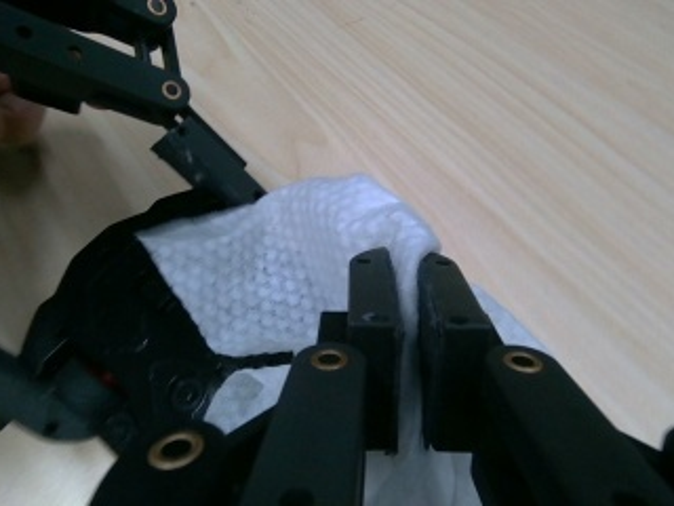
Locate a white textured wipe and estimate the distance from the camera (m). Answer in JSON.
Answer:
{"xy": [276, 275], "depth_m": 0.113}

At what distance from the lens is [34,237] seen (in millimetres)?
169

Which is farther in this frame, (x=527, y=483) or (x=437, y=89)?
(x=437, y=89)

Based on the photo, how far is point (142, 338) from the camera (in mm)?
117

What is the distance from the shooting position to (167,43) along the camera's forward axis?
131 mm

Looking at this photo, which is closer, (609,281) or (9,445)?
(9,445)

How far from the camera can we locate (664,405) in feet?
0.472

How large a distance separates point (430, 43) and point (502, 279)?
0.145 meters

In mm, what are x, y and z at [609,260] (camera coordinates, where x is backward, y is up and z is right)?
(-173, -3, 106)

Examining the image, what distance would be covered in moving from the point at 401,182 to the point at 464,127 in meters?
0.048

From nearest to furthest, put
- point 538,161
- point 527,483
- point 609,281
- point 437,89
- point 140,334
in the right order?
point 527,483
point 140,334
point 609,281
point 538,161
point 437,89

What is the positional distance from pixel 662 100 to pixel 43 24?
265mm

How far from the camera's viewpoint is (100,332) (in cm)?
12.0

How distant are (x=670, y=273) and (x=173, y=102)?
0.186m

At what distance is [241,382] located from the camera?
10.0 centimetres

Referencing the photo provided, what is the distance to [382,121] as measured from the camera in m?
0.209

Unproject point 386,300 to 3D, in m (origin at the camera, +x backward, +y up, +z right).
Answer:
(-0.080, -0.008, 0.009)

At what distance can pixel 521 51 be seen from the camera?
244 mm
